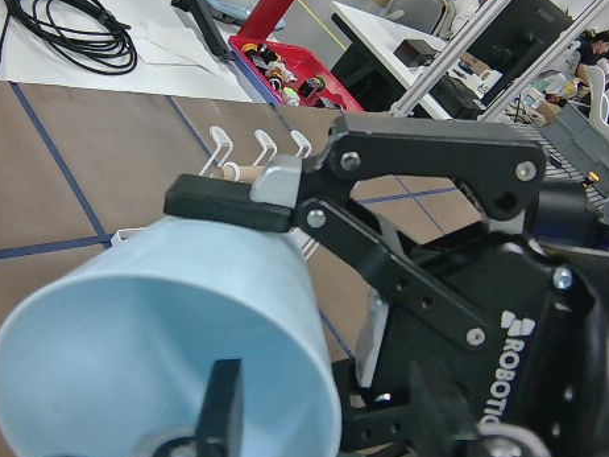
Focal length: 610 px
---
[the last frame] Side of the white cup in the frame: left.
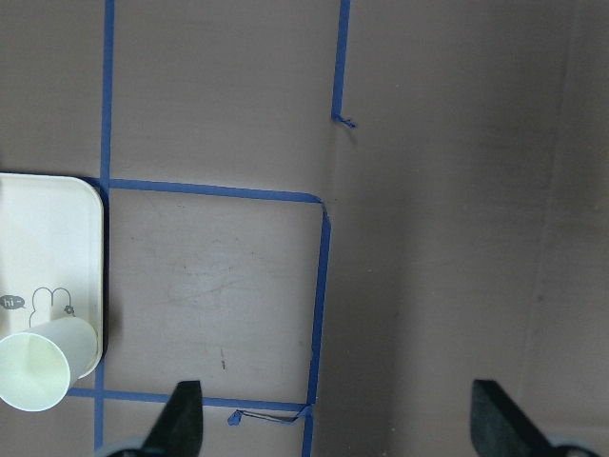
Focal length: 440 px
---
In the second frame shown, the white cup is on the left.
